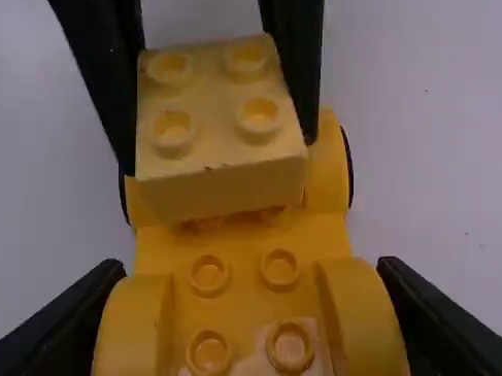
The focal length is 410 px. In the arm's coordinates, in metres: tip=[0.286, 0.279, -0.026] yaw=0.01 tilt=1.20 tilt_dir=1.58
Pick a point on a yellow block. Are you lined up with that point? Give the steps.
Yellow block: pixel (222, 149)
Going straight down, the gripper lands at: (254, 281)
Error right in the image ~ -0.005 m
Error up in the image ~ 0.012 m
Image right, in the arm's axes = (cos(yaw), sin(yaw)) = (cos(0.01), sin(0.01)) = (1.000, 0.010)
Image up, in the arm's axes = (-sin(yaw), cos(yaw)) = (-0.010, 1.000)
Move = error right * image right + error up * image up = -0.005 * (1.000, 0.010) + 0.012 * (-0.010, 1.000) = (-0.005, 0.012) m
Target = tip + move = (0.286, 0.279) + (-0.005, 0.012) = (0.281, 0.291) m
Length of the move = sqrt((-0.005)**2 + 0.012**2) = 0.013 m
Lined up (within 0.02 m)? 0.013 < 0.02, so yes
